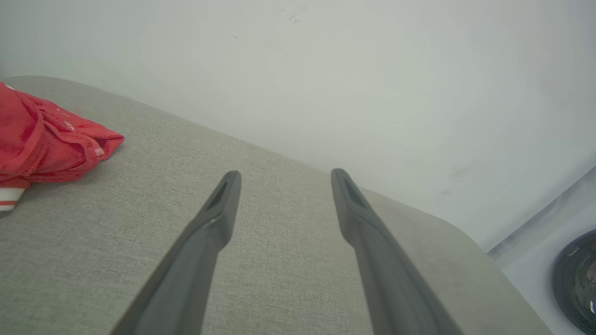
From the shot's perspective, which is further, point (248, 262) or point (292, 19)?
point (292, 19)

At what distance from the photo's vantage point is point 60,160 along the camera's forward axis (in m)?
0.194

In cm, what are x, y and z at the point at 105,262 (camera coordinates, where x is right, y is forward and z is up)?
(-15.6, 18.0, -8.4)

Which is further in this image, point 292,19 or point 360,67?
point 360,67

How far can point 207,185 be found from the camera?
0.299 metres

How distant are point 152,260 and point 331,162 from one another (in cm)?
57.4

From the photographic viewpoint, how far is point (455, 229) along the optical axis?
62.1cm

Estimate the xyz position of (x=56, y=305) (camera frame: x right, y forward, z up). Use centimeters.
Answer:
(-16.6, 14.6, -10.1)

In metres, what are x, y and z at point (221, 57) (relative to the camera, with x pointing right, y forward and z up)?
(-0.180, 0.544, 0.246)

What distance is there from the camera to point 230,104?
1.970 ft

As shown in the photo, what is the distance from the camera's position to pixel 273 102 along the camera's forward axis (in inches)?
23.91

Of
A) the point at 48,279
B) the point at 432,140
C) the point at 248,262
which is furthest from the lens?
the point at 432,140

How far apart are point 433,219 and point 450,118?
31.2cm

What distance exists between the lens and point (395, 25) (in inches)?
21.46

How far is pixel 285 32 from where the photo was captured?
0.530 meters

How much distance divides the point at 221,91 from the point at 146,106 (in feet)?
0.655

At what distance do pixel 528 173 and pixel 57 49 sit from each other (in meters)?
1.504

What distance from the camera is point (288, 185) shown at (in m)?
0.386

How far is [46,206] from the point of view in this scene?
19.2 centimetres

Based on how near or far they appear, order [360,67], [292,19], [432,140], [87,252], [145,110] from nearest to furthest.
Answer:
[87,252] < [145,110] < [292,19] < [360,67] < [432,140]

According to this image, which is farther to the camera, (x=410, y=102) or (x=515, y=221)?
(x=515, y=221)

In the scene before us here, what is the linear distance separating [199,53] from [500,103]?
86.4cm

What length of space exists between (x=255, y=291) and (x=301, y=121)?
48.8 centimetres
